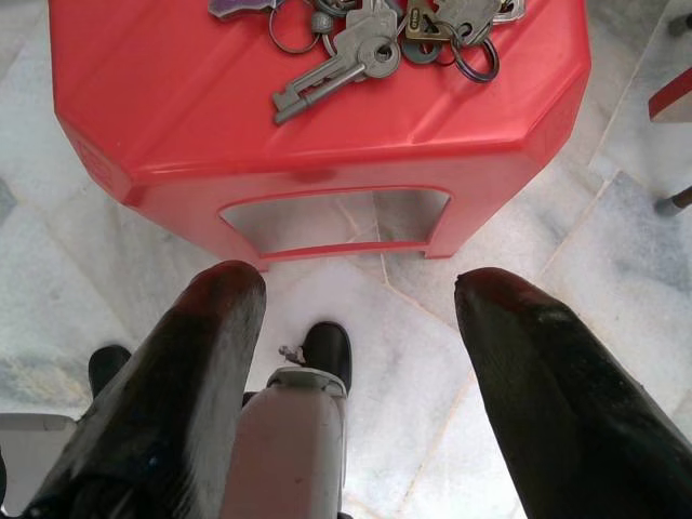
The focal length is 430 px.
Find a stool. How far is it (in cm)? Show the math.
Pixel: (162, 97)
Endpoints: (66, 134), (569, 134)
Apparent span = 569 - 66 = 503 px
Actual span ~ 25.3 cm
Depth = focal length * actual span / apparent span = 430 * 25.3 / 503 = 21.6 cm
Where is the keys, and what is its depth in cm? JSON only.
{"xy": [372, 31], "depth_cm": 19.2}
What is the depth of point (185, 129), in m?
0.206
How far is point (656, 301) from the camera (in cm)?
63.3
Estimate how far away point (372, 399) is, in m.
0.631
